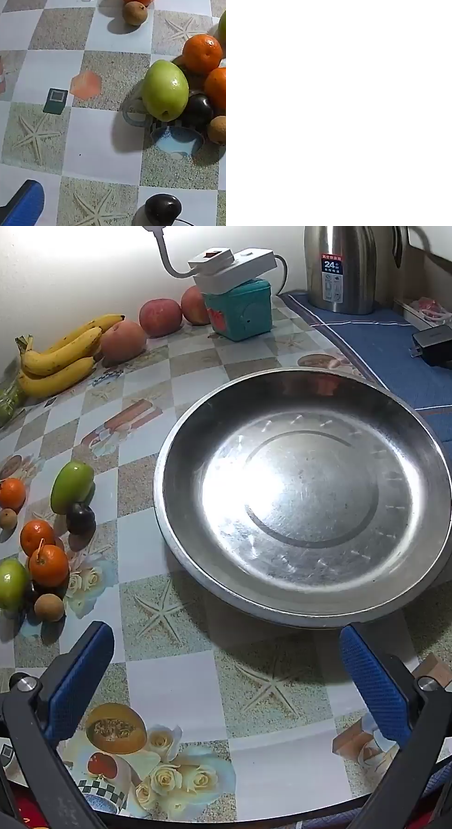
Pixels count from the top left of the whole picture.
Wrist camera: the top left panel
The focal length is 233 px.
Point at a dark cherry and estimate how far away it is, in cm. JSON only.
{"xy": [162, 211], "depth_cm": 16.1}
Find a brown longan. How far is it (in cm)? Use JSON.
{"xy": [223, 130], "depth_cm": 17.8}
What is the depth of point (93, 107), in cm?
20.5
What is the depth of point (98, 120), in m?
0.202
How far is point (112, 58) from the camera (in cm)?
22.2
